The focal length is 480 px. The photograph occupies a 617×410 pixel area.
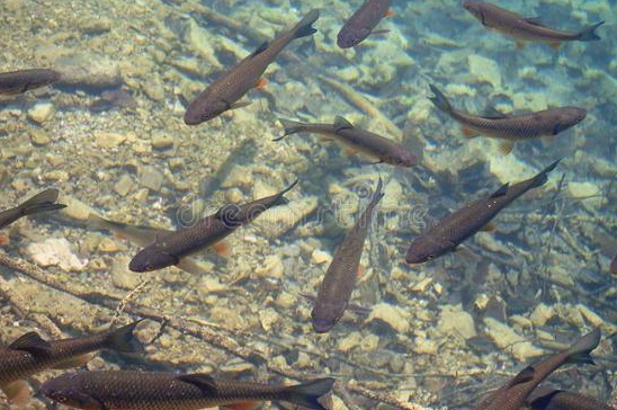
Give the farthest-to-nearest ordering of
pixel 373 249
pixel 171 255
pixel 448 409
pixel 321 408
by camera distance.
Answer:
1. pixel 373 249
2. pixel 448 409
3. pixel 171 255
4. pixel 321 408

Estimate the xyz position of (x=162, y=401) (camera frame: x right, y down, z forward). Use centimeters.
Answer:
(-99, 133, 328)

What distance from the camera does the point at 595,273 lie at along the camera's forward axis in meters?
8.05

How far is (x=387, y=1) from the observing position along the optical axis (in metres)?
6.86

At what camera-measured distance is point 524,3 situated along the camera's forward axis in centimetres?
1768

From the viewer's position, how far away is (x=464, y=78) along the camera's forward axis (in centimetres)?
1304

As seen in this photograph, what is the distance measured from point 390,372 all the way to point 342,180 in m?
3.38

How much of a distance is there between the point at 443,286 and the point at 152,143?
4.76 metres

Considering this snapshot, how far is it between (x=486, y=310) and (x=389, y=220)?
1993mm

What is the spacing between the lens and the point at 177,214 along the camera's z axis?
6524 mm

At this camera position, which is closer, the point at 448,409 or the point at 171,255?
the point at 171,255

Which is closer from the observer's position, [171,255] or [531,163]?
[171,255]

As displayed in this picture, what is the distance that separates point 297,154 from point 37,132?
3.74 metres

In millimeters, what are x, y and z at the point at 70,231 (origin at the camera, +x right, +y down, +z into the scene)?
(-2829, 314, 5739)

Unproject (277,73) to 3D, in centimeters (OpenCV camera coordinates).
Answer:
(-64, -271, 996)

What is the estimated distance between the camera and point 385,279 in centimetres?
691

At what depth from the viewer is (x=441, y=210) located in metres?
8.10

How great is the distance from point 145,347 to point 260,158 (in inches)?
147

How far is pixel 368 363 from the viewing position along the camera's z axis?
5808 millimetres

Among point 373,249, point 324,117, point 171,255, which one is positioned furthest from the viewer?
point 324,117

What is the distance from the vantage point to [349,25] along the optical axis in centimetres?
666

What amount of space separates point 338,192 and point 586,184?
20.2ft
